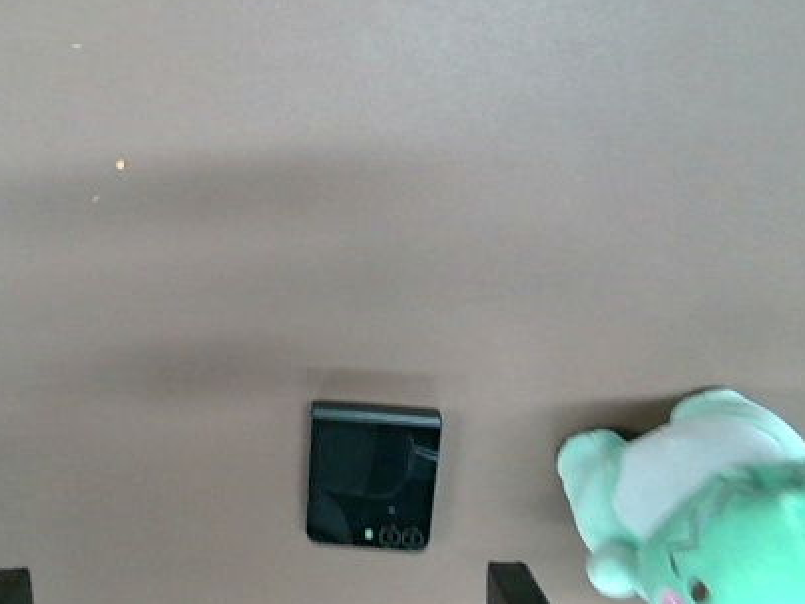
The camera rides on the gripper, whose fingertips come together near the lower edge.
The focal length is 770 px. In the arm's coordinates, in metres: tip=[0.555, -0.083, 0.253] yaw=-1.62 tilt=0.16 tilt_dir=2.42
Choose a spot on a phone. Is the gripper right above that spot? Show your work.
Phone: at (373, 477)
Spot straight below the gripper: (333, 296)
Error right in the image ~ 0.021 m
Error up in the image ~ -0.101 m
Image right, in the arm's axes = (cos(yaw), sin(yaw)) = (cos(-1.62), sin(-1.62)) = (-0.049, -0.999)
Image up, in the arm's axes = (-sin(yaw), cos(yaw)) = (0.999, -0.049)
Move = error right * image right + error up * image up = 0.021 * (-0.049, -0.999) + (-0.101) * (0.999, -0.049) = (-0.102, -0.016) m
Goal = tip + move = (0.555, -0.083) + (-0.102, -0.016) = (0.453, -0.099) m
Length of the move = sqrt((-0.102)**2 + (-0.016)**2) = 0.103 m
Lined up (within 0.02 m)? 0.103 >= 0.02, so no
